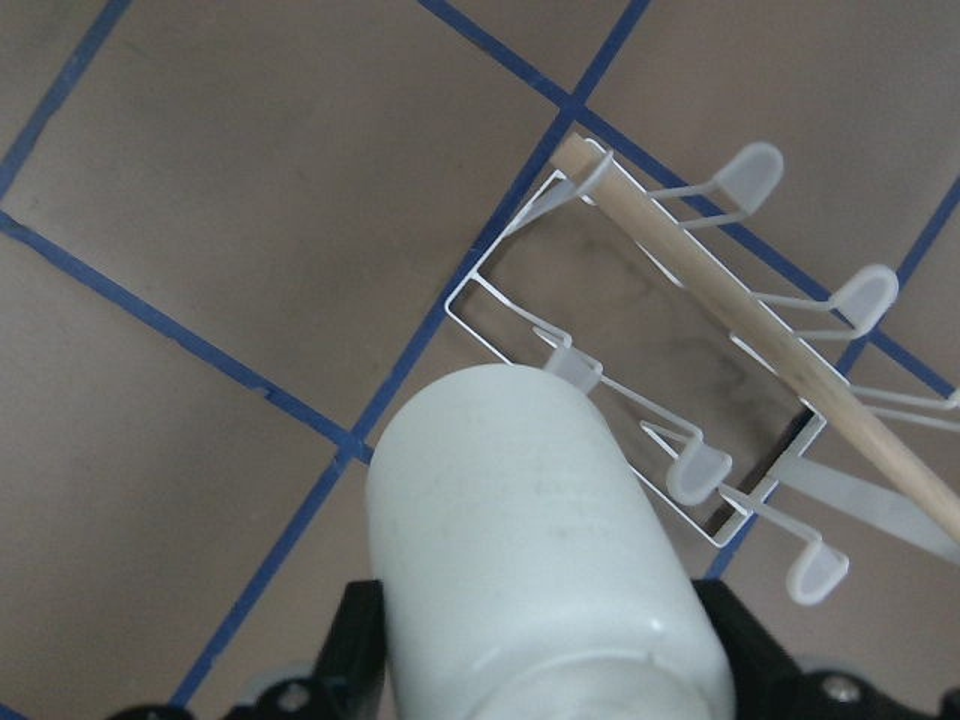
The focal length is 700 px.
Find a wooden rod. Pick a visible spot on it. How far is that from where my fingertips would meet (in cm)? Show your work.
Where the fingertips would meet: at (534, 611), depth ≈ 16.0 cm
Wooden rod: at (624, 203), depth ≈ 24.5 cm
Ahead = object depth - fingertip depth = 24.5 - 16.0 = 8.5 cm
Right of the fingertips ≈ 3.8 cm
Down from the fingertips ≈ -11.3 cm
Distance = √(ahead² + right² + down²) = √(8.5² + 3.8² + (-11.3)²) = 14.6 cm
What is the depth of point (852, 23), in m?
0.426
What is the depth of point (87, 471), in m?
0.395
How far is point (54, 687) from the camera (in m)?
0.401
